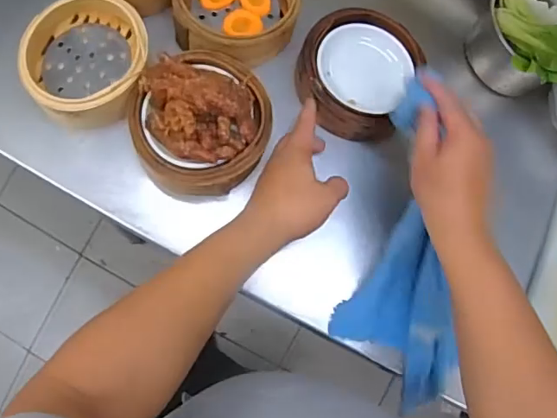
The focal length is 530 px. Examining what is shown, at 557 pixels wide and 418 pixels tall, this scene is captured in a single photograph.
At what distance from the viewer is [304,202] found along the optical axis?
493mm

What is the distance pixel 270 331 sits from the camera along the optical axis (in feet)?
4.770

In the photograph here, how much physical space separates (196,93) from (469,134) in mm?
259

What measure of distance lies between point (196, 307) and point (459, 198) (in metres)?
0.246

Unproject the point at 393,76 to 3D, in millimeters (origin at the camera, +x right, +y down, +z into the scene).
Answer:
(129, -148, 576)

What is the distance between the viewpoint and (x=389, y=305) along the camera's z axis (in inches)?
22.49

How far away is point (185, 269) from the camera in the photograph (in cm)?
43.6

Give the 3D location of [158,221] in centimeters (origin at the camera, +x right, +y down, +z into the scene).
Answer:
(-13.1, 1.3, 57.7)

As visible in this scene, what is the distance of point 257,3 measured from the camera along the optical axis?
1.940 ft

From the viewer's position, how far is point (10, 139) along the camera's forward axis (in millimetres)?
584

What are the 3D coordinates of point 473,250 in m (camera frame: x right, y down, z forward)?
(0.171, 0.035, 0.444)

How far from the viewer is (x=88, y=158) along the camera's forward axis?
585mm

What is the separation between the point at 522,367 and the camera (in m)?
0.370

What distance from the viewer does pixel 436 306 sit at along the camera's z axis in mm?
559
